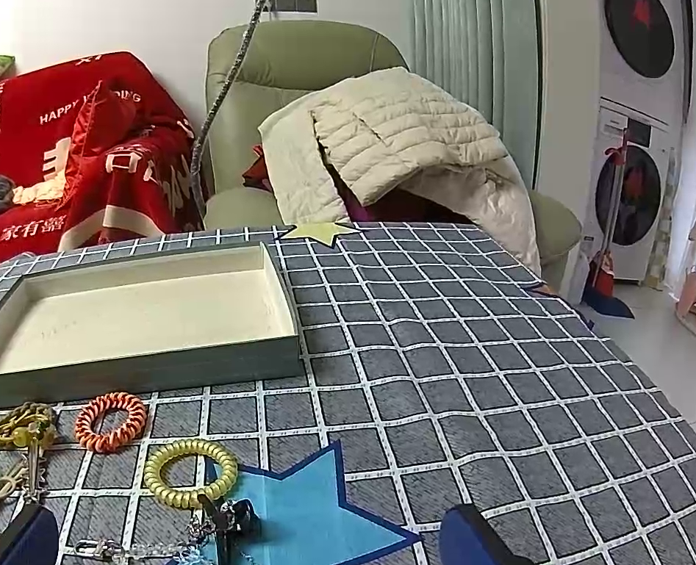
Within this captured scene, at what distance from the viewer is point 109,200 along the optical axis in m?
0.98

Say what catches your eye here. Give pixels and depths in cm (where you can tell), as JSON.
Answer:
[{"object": "empty grey tray", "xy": [127, 383], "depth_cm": 29.5}, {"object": "green armchair", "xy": [295, 58], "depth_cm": 139.7}, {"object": "yellow coil band", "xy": [191, 472]}, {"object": "braided gold bracelet", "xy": [20, 427]}, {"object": "orange coil band", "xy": [110, 421]}]

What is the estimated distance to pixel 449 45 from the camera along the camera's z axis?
1.55 meters

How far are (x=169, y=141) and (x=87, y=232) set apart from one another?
21.62 inches

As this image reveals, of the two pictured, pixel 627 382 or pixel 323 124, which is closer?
pixel 627 382

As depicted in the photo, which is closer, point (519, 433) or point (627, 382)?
point (519, 433)

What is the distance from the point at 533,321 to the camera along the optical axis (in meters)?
0.45

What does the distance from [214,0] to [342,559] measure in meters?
2.05

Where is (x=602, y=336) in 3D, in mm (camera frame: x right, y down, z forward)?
(283, 41, 440)

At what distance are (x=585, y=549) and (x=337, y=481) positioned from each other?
161 mm

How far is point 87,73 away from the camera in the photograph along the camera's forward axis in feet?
4.66

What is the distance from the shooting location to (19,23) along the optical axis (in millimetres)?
1401

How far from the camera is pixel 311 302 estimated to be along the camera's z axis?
1.466 feet

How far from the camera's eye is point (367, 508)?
0.23 metres

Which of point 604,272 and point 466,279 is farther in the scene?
point 604,272

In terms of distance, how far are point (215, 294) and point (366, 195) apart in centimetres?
44.8

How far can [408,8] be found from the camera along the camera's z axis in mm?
1809

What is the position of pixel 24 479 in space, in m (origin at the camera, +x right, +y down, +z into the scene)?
(-0.202, 0.118, 0.211)
